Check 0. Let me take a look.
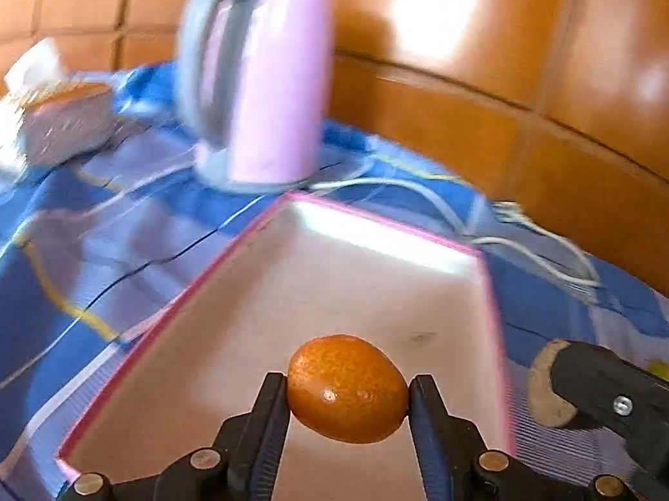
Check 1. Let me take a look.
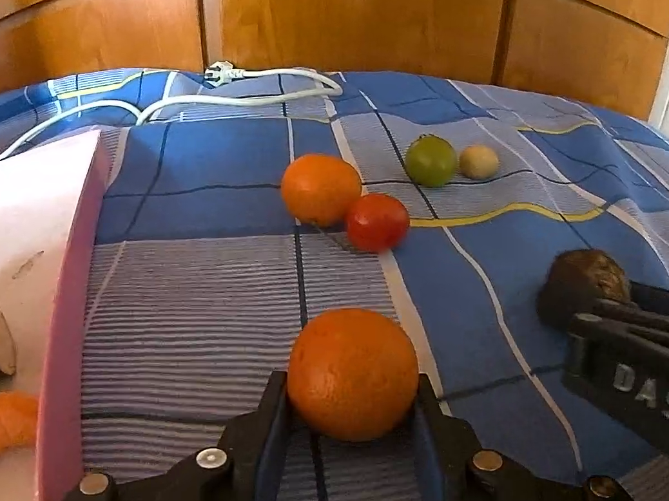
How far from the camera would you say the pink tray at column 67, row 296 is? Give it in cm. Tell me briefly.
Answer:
12.1 cm or so.
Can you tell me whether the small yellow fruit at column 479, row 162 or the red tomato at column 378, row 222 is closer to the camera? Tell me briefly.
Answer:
The red tomato is closer to the camera.
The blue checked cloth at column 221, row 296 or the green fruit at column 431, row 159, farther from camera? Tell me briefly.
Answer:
The green fruit is the farther one.
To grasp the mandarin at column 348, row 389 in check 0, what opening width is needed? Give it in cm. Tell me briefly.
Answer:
Around 3.7 cm, I'd say.
